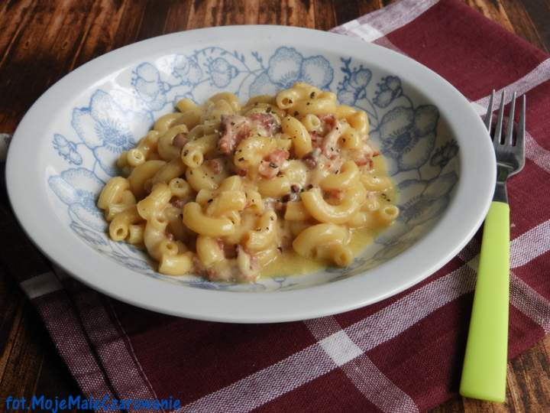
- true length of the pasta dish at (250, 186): 0.136 m
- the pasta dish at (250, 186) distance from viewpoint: 0.403 m
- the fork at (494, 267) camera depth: 0.382 m
